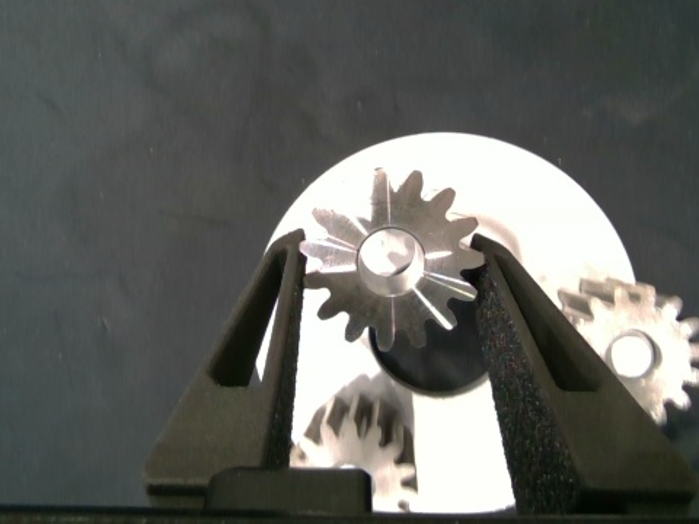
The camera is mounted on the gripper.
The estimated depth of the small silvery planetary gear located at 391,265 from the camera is 110 millimetres.
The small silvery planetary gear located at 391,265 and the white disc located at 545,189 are 86 millimetres apart.
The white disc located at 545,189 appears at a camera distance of 167 millimetres.
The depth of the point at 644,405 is 138 millimetres.
